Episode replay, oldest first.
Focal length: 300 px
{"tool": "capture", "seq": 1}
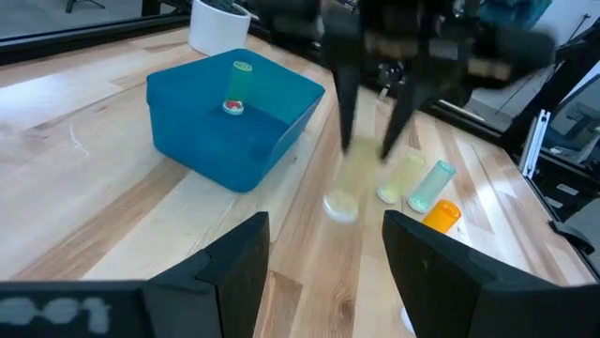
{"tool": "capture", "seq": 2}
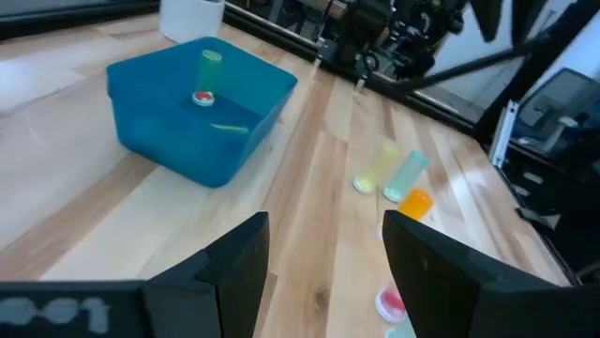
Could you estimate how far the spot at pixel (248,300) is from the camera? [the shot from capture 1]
~7.9cm.
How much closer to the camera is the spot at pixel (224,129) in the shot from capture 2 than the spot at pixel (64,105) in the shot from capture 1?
5.5cm.
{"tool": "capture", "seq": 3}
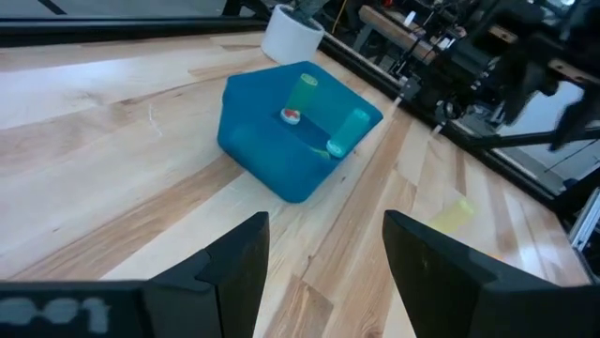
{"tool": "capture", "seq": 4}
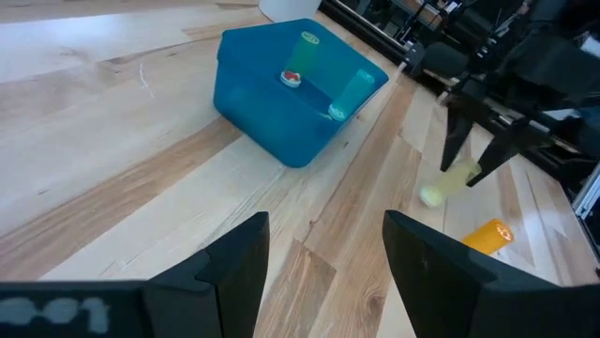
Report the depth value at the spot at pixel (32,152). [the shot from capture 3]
~20.8cm.
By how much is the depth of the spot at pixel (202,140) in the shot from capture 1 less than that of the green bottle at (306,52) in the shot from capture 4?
9.7cm.
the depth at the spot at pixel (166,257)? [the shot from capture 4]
~17.8cm.
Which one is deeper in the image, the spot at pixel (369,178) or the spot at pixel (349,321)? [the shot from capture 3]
The spot at pixel (369,178).
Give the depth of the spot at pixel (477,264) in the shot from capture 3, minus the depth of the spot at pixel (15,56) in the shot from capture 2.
-24.3cm.
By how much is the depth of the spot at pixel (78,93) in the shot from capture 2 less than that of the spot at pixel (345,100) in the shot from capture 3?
9.7cm.
